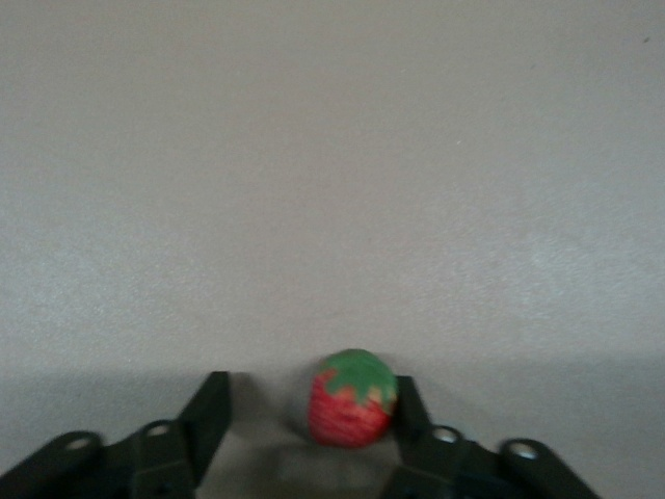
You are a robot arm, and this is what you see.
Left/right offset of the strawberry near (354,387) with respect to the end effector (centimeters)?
Right: 1.7 cm

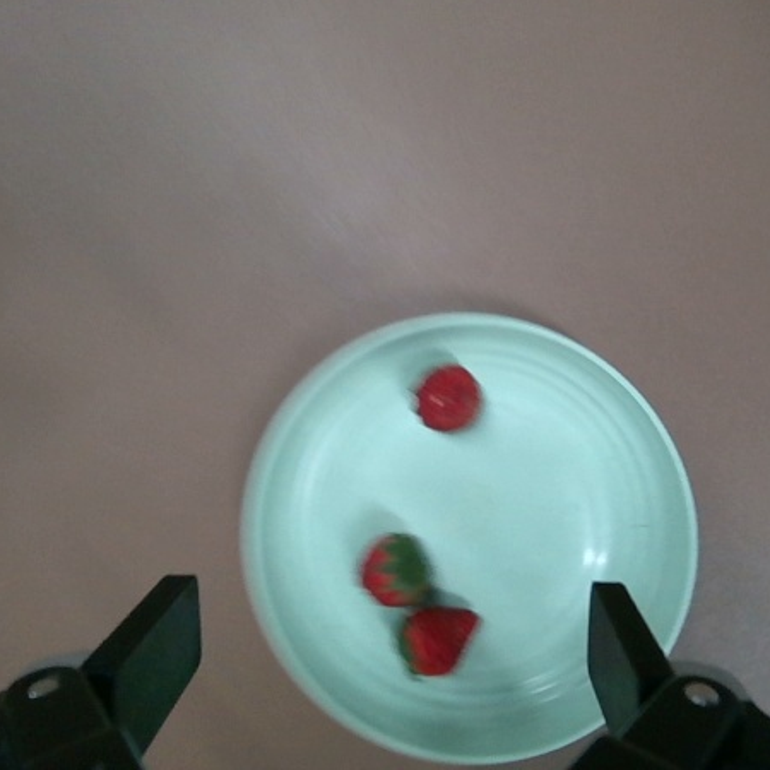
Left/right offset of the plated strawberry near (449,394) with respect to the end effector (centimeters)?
Right: 1.6 cm

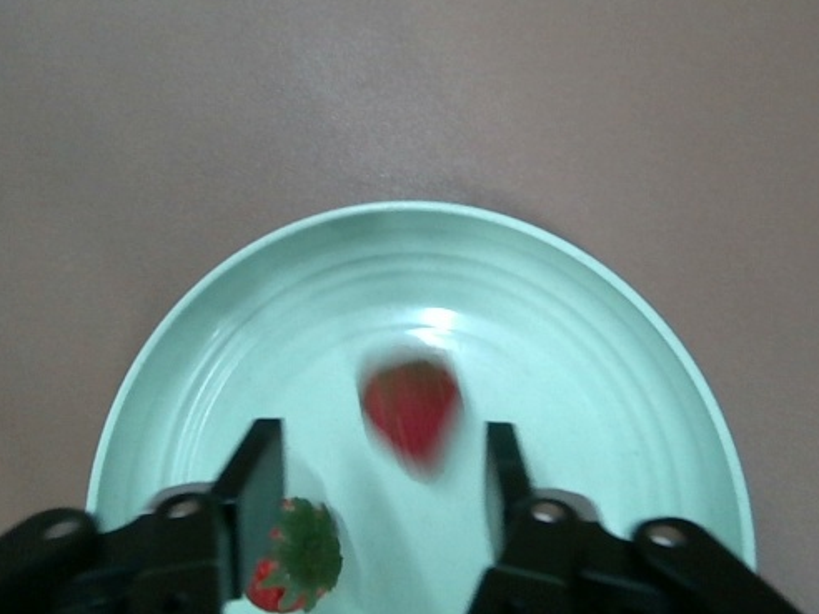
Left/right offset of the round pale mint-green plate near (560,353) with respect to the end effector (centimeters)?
Right: 5.5 cm

